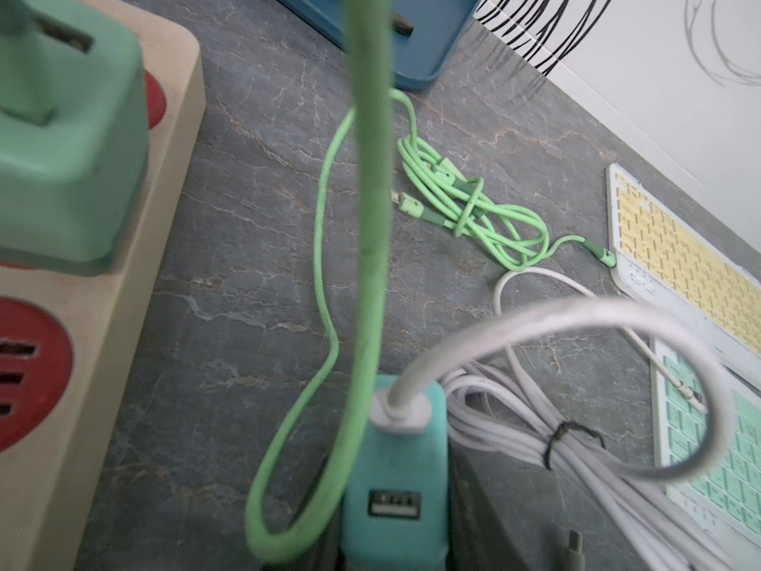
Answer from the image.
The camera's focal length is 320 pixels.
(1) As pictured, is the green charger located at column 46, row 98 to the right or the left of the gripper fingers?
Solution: left
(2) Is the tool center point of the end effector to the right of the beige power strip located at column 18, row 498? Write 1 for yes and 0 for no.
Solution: 1
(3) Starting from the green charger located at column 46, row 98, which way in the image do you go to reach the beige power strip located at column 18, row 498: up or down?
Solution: down
